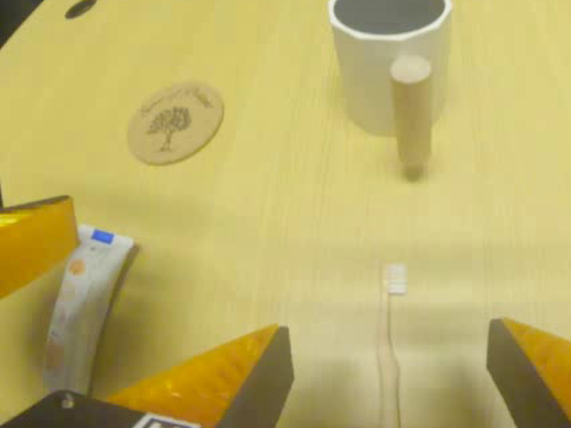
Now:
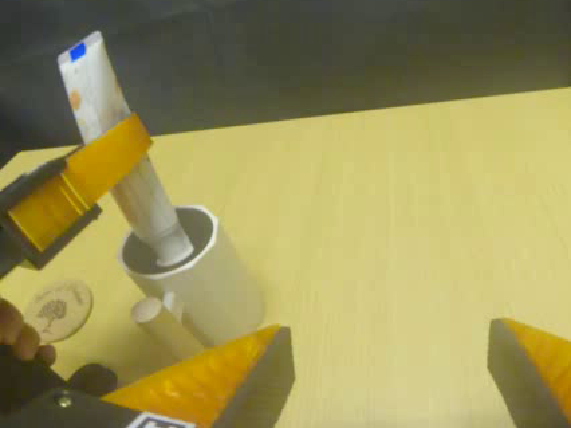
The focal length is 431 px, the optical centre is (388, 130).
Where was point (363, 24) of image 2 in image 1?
out of view
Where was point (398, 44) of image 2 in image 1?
out of view
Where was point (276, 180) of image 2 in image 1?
out of view
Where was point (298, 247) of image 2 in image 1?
[458, 43]
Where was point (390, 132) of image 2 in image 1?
out of view
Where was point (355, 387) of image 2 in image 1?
[551, 164]
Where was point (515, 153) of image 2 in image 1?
out of view
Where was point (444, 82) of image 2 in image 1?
out of view
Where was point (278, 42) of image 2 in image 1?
out of view
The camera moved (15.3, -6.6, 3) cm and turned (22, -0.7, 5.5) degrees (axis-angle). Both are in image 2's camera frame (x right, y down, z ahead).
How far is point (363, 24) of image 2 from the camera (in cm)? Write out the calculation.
Same point in image 1: out of view, so can't triangulate
Depth ≈ 60.8 cm
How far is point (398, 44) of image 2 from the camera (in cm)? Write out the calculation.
Same point in image 1: out of view, so can't triangulate
Depth ≈ 61.6 cm
